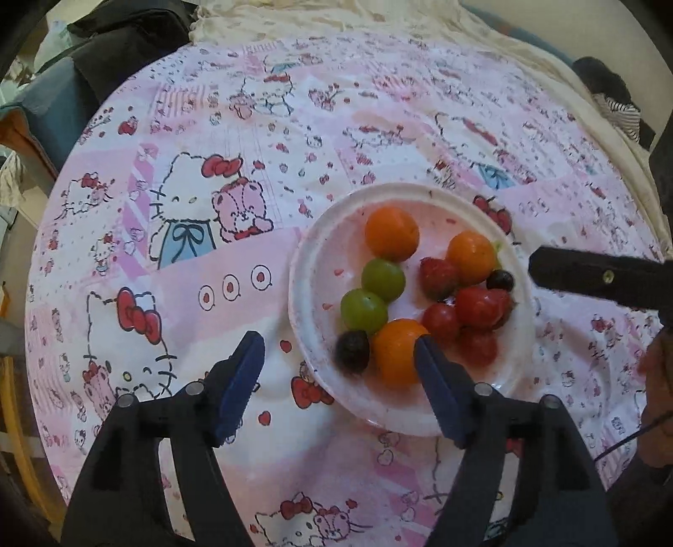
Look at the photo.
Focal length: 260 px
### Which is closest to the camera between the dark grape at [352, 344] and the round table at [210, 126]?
dark grape

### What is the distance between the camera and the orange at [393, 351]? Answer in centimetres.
14.2

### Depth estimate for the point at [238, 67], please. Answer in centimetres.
33.3

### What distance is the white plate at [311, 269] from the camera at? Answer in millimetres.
176

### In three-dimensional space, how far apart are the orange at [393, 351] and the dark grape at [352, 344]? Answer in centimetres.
2.5

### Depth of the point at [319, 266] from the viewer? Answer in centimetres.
18.2

